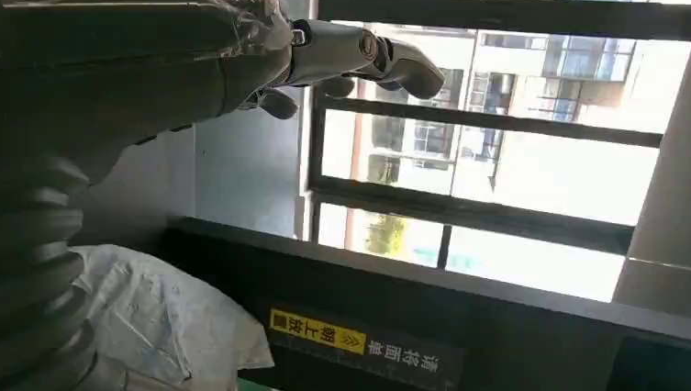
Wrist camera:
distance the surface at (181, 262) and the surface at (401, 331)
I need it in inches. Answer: They're about 8.6 in apart.
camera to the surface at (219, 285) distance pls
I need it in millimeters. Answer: 372 mm from the camera.
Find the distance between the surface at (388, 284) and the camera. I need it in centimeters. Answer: The depth is 31.7 cm.
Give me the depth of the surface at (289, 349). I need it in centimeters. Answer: I'd estimate 35.5 cm.
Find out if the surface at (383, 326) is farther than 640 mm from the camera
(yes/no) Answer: No.
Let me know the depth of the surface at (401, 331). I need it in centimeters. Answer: Maybe 31.8 cm.
